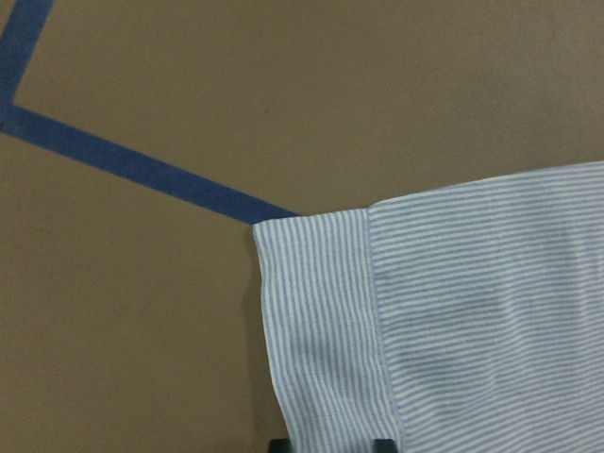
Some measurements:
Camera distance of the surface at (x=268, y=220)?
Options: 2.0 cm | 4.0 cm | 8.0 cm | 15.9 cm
15.9 cm
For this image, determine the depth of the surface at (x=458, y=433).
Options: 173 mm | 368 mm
173 mm
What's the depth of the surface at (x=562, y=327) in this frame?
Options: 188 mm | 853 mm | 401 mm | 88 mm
188 mm
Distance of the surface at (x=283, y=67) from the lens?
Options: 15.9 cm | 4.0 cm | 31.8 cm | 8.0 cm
15.9 cm
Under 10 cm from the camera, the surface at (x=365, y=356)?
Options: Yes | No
No
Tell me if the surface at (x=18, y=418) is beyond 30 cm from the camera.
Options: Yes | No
No
